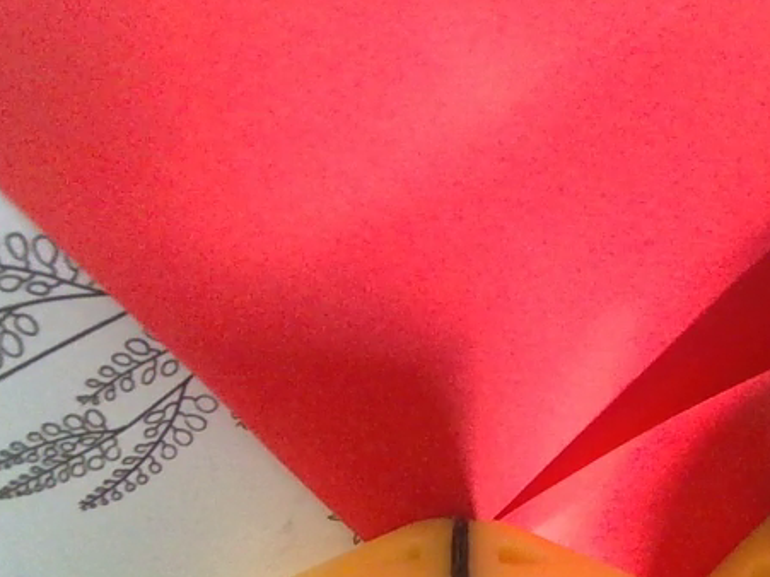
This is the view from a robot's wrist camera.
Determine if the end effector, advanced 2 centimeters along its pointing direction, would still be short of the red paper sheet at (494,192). Nope
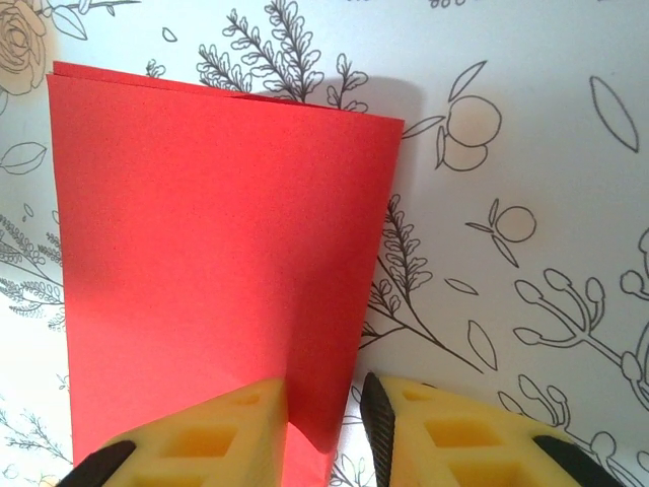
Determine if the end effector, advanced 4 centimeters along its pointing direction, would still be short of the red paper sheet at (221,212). Nope
